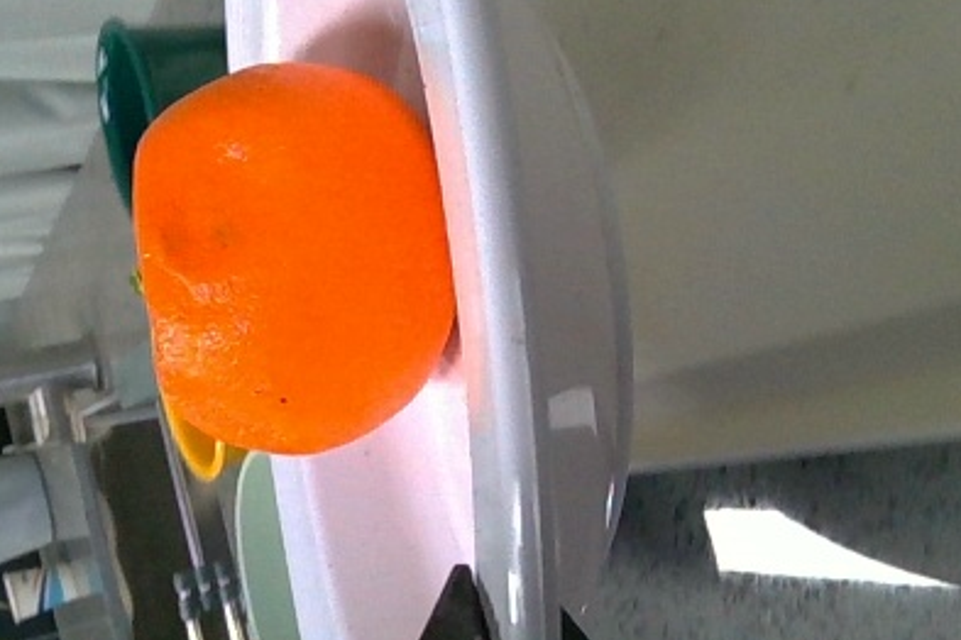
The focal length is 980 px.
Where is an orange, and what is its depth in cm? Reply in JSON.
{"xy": [289, 206], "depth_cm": 13.0}
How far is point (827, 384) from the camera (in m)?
0.185
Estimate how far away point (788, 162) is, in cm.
18.2
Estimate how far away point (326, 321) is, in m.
0.134
